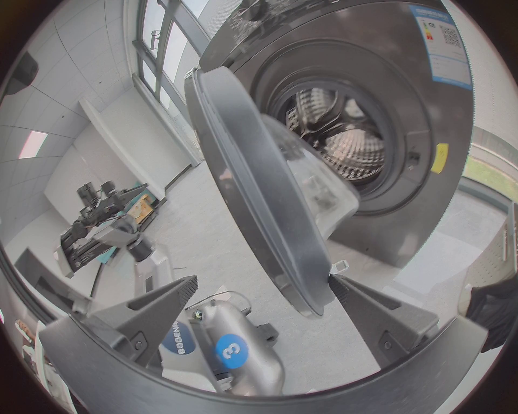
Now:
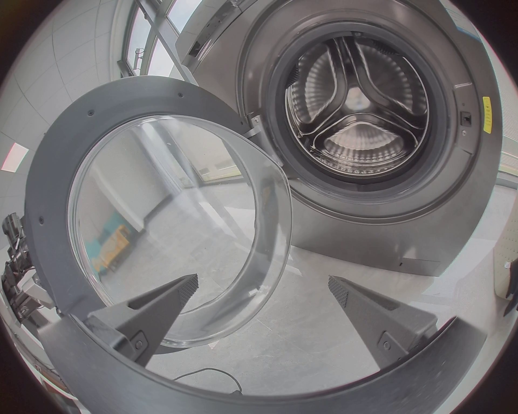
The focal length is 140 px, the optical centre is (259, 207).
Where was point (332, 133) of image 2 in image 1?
[333, 133]
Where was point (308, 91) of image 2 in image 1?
[314, 100]
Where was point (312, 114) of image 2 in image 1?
[316, 117]
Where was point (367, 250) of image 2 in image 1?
[342, 233]
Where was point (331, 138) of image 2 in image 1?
[332, 138]
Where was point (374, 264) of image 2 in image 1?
[349, 245]
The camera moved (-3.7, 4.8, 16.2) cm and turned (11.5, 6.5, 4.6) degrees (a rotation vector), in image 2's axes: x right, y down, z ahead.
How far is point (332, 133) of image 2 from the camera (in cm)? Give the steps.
Same point in image 1: (333, 133)
Lens distortion: too large to triangulate
Depth by eye ≈ 43.8 cm
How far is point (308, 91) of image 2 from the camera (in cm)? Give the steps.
Same point in image 1: (314, 100)
Lens distortion: too large to triangulate
Depth by eye ≈ 39.1 cm
